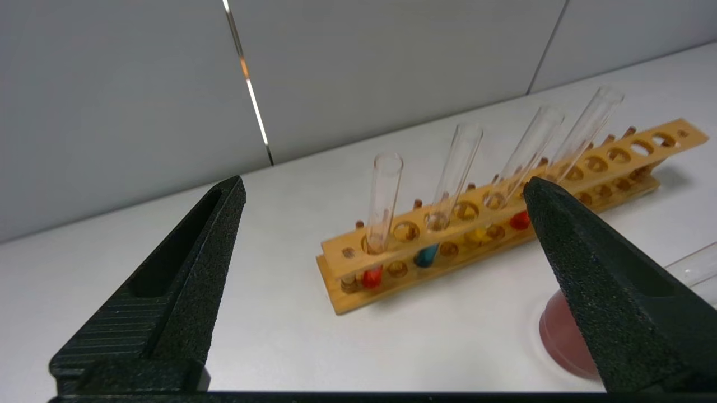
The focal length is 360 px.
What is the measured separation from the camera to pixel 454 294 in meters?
0.367

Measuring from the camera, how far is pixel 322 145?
1.661ft

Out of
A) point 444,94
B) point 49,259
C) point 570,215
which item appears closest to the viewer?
point 570,215

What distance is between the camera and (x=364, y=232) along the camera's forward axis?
1.017 ft

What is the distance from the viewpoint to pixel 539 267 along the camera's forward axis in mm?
381

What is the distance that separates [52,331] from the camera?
359mm

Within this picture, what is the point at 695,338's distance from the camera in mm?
66

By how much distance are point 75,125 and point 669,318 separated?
1.503 ft

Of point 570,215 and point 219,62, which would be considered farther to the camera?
point 219,62

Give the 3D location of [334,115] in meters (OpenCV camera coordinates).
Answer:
(-0.027, -0.110, 0.478)

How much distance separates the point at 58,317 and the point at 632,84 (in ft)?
2.720

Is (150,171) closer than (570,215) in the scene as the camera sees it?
No

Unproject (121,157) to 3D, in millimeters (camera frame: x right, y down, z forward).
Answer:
(-264, -47, 406)

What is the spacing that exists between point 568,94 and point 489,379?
17.92 inches

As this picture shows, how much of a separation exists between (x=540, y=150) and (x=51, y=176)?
18.98 inches

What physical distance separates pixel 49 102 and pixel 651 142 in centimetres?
59.5

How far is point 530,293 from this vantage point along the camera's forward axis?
36.6 cm

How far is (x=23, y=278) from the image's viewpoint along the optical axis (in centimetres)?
39.6

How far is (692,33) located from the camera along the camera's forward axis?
0.622 metres

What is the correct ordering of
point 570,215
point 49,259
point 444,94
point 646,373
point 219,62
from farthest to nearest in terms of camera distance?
point 444,94
point 49,259
point 219,62
point 570,215
point 646,373

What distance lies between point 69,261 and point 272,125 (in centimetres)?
27.8

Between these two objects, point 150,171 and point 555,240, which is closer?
point 555,240

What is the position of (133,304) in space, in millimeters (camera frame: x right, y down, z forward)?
(-46, 22, 74)
